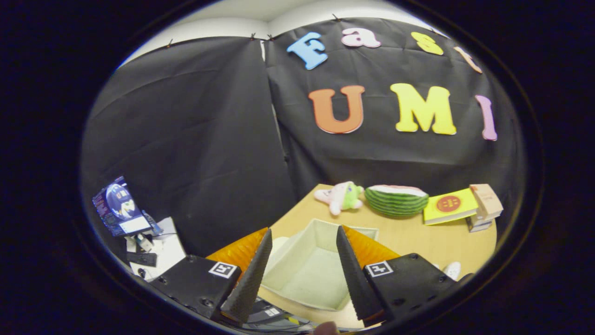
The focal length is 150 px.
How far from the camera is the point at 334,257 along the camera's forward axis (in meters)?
0.398

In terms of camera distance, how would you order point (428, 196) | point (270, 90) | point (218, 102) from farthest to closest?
1. point (270, 90)
2. point (218, 102)
3. point (428, 196)

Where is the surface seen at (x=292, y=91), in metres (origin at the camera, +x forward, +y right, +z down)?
(0.759, -0.054, -0.520)

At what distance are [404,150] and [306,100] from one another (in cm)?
61.4

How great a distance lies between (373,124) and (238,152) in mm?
722

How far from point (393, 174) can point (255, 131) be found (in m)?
0.805

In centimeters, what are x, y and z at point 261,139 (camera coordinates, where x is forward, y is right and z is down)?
(83.8, -23.8, -19.9)

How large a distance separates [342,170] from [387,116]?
1.407ft

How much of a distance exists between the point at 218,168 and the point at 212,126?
0.827ft

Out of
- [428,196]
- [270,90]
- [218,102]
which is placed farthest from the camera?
[270,90]

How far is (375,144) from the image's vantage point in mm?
677

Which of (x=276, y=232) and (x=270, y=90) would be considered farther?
(x=270, y=90)

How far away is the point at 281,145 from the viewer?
973 mm

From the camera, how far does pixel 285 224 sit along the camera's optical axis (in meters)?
0.650

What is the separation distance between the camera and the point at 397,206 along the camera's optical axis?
1.593 feet

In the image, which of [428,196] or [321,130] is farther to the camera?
[321,130]

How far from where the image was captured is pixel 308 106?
0.785 meters

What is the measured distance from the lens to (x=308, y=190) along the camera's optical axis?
1.033 meters

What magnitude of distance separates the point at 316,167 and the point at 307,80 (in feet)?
2.034

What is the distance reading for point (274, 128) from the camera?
0.883 m

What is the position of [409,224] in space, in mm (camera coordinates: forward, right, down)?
(458, 449, 264)

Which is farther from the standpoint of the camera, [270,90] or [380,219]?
[270,90]

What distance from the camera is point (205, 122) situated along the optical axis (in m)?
0.600
